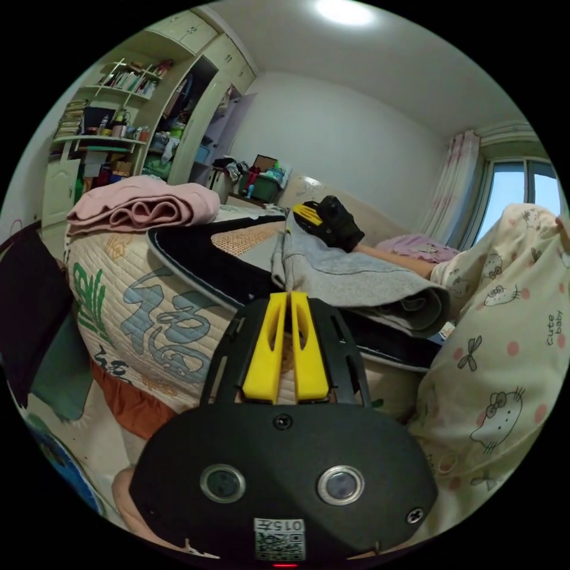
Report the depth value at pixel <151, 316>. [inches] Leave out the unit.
8.4

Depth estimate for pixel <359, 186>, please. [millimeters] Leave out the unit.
2561

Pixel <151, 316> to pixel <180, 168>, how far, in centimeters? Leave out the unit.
340.6

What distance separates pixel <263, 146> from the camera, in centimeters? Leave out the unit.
258.1

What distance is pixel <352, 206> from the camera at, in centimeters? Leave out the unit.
270.7

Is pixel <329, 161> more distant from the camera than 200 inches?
no

